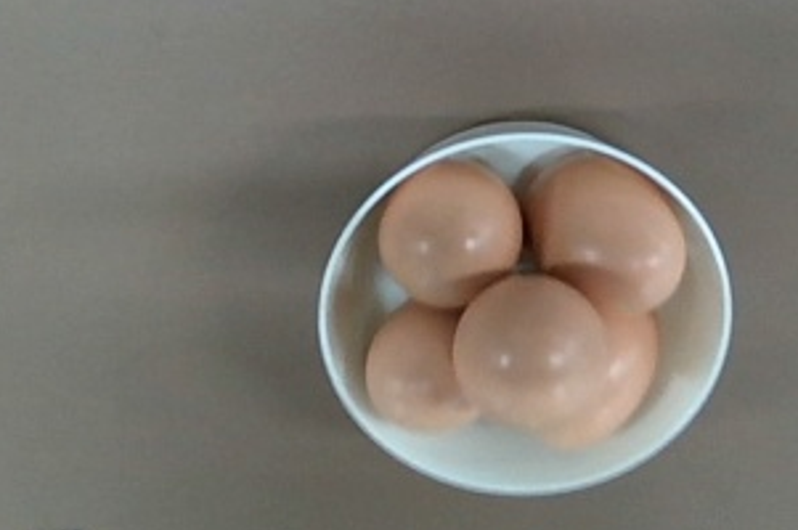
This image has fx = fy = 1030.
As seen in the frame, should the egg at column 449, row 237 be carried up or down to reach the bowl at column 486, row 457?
down

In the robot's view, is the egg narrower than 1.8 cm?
no

